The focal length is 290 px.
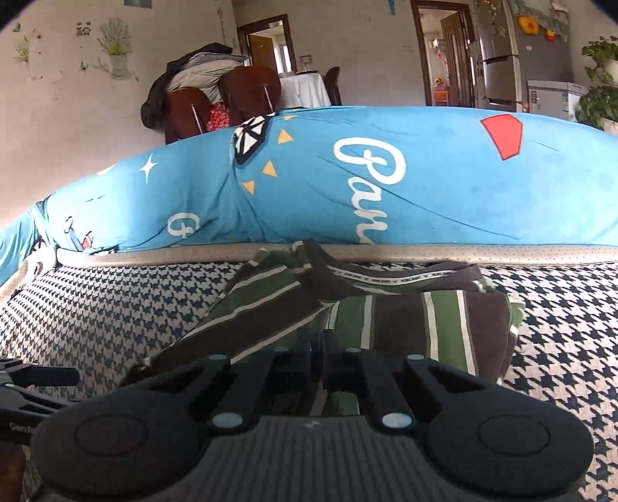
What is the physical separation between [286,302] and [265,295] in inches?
1.03

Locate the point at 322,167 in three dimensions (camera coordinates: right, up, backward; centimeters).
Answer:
(1.3, 12.3, -33.9)

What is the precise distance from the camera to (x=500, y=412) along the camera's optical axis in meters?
0.050

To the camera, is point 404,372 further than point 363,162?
No

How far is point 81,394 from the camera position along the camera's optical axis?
0.221 metres

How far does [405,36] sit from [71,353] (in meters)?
4.409

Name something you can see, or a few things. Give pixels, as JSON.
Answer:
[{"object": "shirt", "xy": [386, 320]}]

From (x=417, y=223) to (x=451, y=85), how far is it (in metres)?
4.763

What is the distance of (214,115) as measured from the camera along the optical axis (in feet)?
4.861

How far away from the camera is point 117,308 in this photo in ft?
1.114

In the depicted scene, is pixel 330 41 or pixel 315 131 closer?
pixel 315 131

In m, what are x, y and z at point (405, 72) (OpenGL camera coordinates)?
(1.275, 2.657, -3.104)

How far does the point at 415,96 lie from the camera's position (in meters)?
3.277

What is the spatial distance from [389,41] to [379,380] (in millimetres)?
4299

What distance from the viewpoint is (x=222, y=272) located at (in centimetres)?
36.5

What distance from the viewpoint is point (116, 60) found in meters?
1.068

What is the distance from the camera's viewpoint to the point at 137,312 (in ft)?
1.066

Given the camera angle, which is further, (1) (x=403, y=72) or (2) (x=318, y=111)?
(1) (x=403, y=72)
